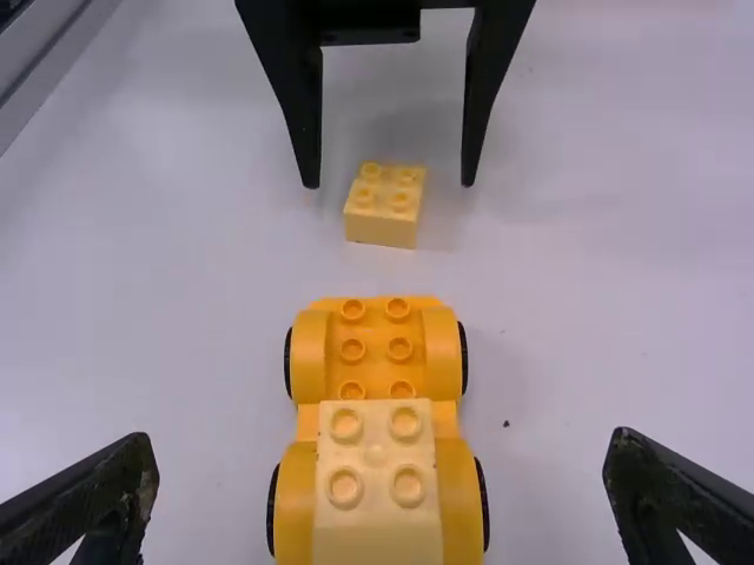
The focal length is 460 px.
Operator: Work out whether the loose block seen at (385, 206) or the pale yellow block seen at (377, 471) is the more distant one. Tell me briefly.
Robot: The loose block is farther.
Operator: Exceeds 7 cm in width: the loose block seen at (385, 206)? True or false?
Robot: false
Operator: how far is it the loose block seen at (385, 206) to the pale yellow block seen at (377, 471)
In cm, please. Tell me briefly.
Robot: About 11.5 cm, straight-line.
